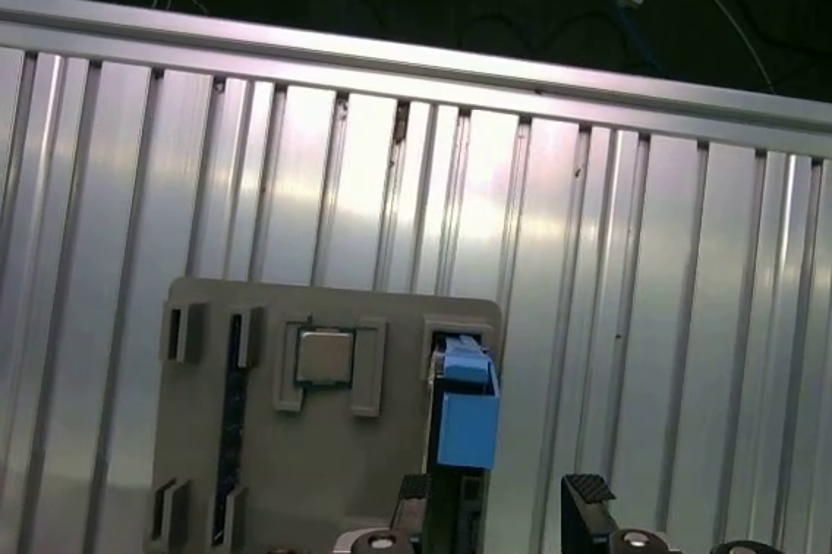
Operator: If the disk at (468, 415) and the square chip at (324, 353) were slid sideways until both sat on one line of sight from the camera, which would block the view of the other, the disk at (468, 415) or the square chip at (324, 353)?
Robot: the disk
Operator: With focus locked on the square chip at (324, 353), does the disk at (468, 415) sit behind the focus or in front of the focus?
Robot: in front of the focus
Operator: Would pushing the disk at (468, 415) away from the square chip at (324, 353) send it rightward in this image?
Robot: yes
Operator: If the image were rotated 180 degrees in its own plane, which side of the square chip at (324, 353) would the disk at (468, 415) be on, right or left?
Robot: left
